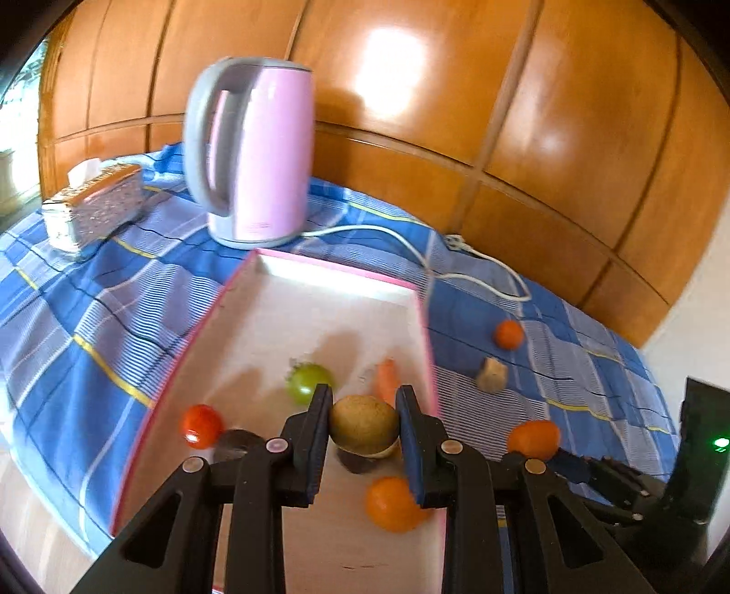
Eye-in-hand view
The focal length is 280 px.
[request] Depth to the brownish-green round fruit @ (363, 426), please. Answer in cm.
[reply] 9.8 centimetres
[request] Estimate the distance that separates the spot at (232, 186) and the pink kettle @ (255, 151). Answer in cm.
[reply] 4.9 centimetres
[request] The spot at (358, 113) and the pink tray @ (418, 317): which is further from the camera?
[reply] the spot at (358, 113)
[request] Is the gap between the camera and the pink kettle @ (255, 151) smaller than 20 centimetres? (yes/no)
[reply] no
